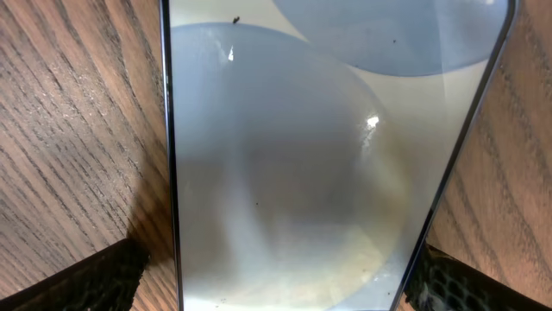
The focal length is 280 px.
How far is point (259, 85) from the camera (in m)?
0.07
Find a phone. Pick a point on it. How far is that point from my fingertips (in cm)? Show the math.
Where the fingertips would meet: at (273, 255), depth ≈ 9.5 cm
Phone: at (324, 90), depth ≈ 7.3 cm
Ahead = object depth - fingertip depth = 7.3 - 9.5 = -2.2 cm
Right of the fingertips ≈ 1.3 cm
Down from the fingertips ≈ -5.1 cm
Total distance = √(ahead² + right² + down²) = √((-2.2)² + 1.3² + (-5.1)²) = 5.7 cm
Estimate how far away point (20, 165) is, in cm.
8.3
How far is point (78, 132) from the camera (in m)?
0.08
